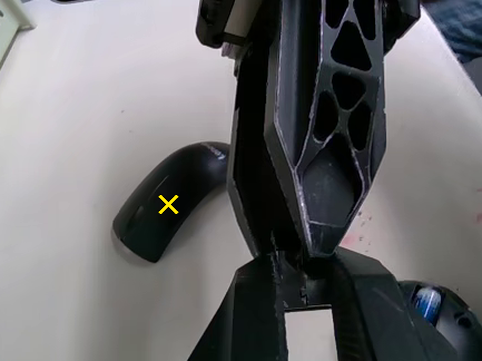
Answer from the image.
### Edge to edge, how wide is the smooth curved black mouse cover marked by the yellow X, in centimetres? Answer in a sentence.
The real-world width of the smooth curved black mouse cover marked by the yellow X is close to 4.1 centimetres.

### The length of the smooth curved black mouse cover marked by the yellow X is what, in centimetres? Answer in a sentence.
Judging from the image, the smooth curved black mouse cover marked by the yellow X is about 9.6 centimetres long.

